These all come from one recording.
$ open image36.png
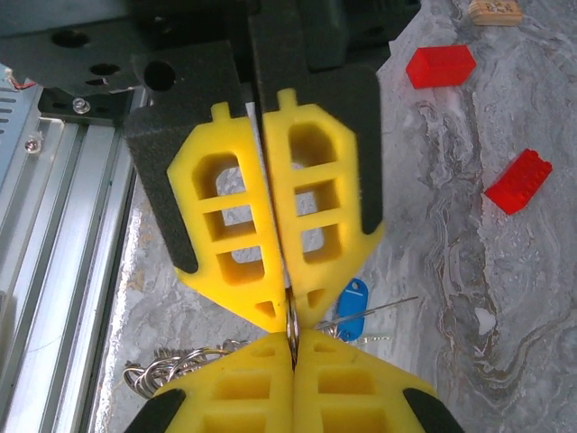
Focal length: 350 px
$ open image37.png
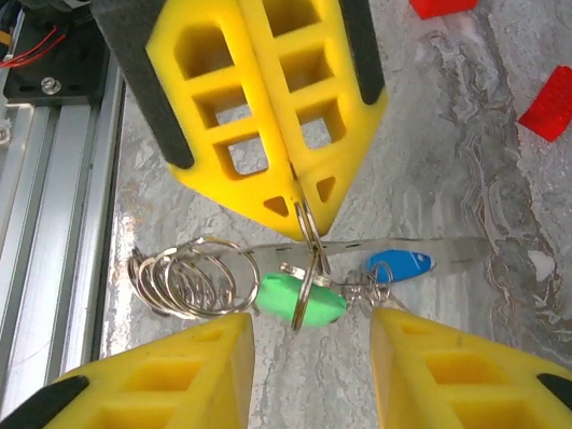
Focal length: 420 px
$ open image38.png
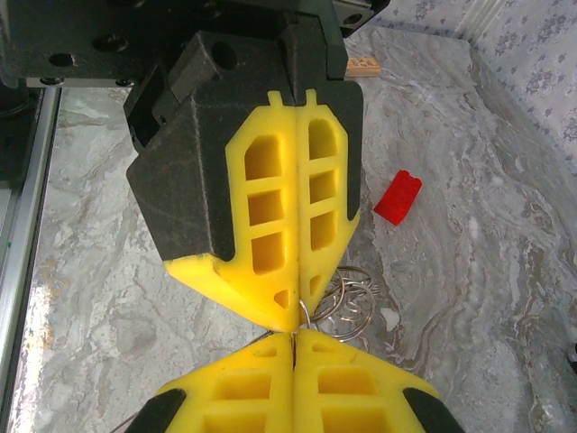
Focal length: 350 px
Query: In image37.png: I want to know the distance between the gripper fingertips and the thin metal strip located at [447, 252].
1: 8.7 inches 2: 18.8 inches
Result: 1
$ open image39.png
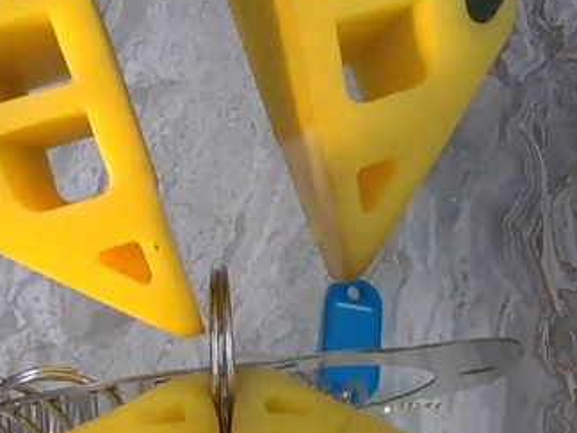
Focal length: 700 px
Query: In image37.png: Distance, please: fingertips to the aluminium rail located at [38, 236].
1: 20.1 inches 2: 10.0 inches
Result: 2
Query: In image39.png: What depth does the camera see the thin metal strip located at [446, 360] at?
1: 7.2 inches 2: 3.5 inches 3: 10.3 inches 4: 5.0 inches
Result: 3
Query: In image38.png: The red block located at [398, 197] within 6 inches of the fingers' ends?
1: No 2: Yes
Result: 1
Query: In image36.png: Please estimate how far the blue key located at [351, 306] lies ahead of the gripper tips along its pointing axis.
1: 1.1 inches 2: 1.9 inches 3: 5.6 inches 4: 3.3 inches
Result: 3
